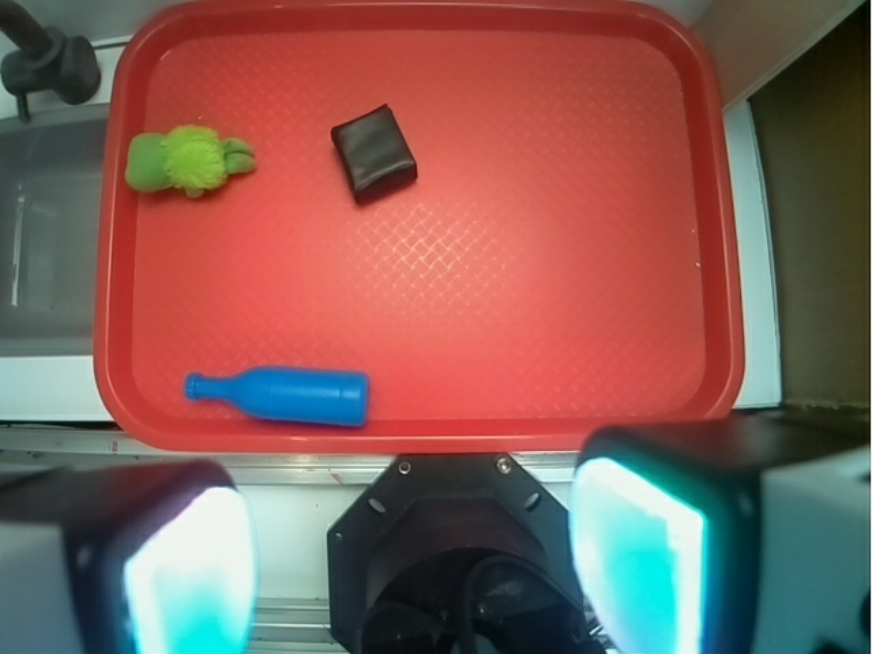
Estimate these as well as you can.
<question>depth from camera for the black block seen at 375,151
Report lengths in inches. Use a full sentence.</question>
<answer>The black block seen at 375,151 has a depth from the camera of 10.4 in.</answer>
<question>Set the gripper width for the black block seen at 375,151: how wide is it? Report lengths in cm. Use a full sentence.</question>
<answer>Side to side, the width of the black block seen at 375,151 is about 4.0 cm.</answer>
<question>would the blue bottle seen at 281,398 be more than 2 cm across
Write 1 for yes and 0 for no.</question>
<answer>1</answer>
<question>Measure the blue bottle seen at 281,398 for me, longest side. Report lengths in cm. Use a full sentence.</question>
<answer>The actual length of the blue bottle seen at 281,398 is close to 10.9 cm.</answer>
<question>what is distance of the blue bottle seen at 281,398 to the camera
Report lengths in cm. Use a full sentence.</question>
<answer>Relative to the camera, the blue bottle seen at 281,398 sits at a depth of 25.7 cm.</answer>
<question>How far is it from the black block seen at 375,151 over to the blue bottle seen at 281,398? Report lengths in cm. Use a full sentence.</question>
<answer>The straight-line distance between the black block seen at 375,151 and the blue bottle seen at 281,398 is 15.4 cm.</answer>
